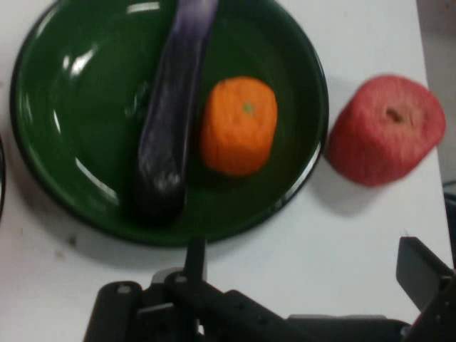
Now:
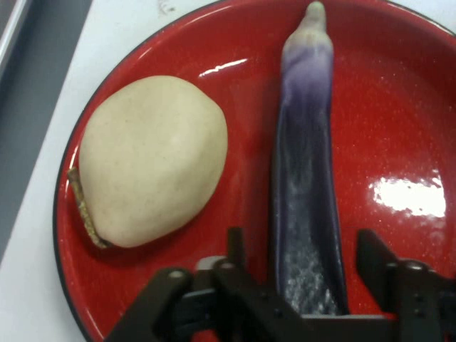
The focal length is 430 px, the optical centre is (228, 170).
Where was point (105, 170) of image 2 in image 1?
out of view
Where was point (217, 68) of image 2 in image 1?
out of view
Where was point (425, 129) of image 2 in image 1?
out of view
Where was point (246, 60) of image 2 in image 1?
out of view
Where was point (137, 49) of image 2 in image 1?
out of view
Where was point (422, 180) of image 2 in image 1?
out of view
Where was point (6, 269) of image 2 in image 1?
out of view
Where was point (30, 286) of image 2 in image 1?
out of view
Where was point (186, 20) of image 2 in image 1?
out of view
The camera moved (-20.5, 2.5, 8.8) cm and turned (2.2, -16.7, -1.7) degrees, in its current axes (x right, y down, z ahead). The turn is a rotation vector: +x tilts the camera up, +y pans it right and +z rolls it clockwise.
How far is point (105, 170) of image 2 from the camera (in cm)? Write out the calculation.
Match in image 1: out of view, so can't triangulate
Depth ≈ 19.3 cm
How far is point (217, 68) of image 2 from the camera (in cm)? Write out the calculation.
Match in image 1: out of view, so can't triangulate
Depth ≈ 27.0 cm
